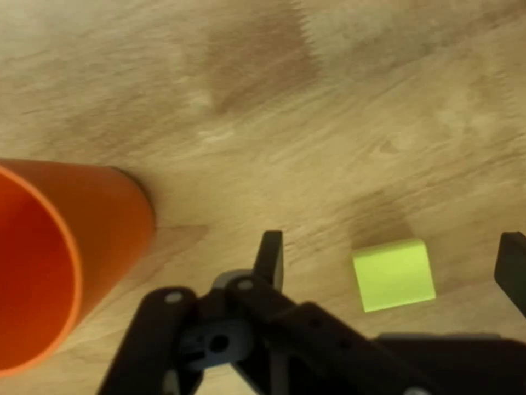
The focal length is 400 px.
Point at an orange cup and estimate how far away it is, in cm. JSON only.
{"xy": [110, 209], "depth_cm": 16.5}
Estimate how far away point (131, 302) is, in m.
0.223
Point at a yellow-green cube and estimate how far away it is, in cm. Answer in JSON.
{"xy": [394, 276], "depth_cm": 18.5}
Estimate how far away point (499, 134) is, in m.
0.201
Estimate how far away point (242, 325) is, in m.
0.109
